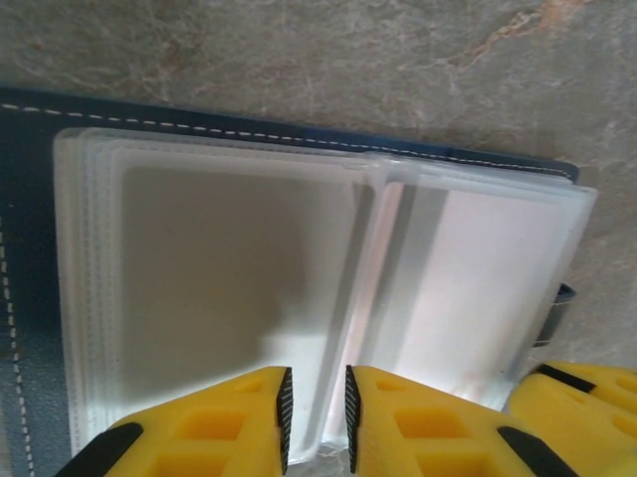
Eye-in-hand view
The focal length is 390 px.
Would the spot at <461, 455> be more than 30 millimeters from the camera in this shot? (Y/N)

Y

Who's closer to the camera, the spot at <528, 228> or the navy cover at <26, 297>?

Pretty sure it's the navy cover at <26, 297>.

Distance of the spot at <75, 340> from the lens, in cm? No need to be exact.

That's 8 centimeters.

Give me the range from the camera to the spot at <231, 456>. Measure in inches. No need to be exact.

It's 2 inches away.

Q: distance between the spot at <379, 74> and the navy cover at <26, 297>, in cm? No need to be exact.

That's roughly 9 centimeters.

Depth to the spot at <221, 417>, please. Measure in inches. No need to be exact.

About 3 inches.

